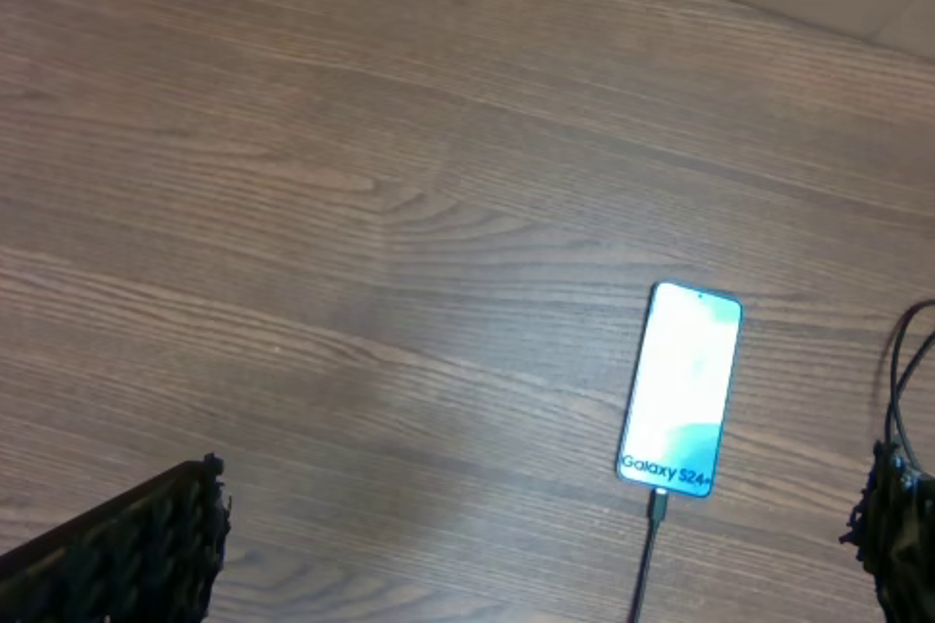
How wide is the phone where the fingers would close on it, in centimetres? 7.5
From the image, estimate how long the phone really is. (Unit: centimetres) 15.6
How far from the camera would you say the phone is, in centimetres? 50.1
